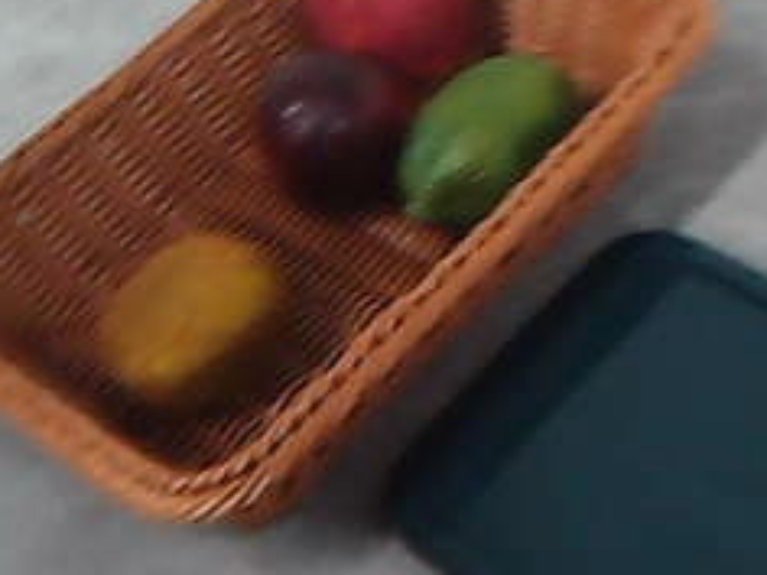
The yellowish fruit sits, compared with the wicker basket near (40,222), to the right in the photo.
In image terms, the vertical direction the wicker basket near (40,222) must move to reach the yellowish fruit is down.
